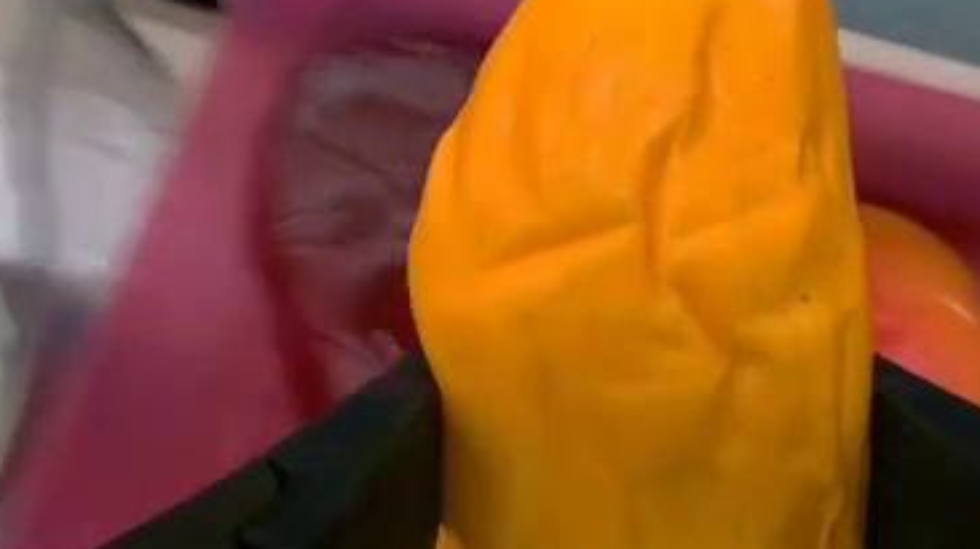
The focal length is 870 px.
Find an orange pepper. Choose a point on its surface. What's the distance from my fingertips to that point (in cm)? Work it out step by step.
Where the fingertips would meet: pixel (643, 385), depth ≈ 10.9 cm
Orange pepper: pixel (646, 287), depth ≈ 8.4 cm
Ahead = object depth − fingertip depth = 8.4 − 10.9 = -2.5 cm
Right of the fingertips ≈ -0.2 cm
Down from the fingertips ≈ -1.4 cm
Straight-line distance = √(ahead² + right² + down²) = √((-2.5)² + (-0.2)² + (-1.4)²) = 2.9 cm
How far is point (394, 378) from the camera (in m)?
0.095
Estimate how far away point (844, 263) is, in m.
0.089
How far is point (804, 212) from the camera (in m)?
0.086
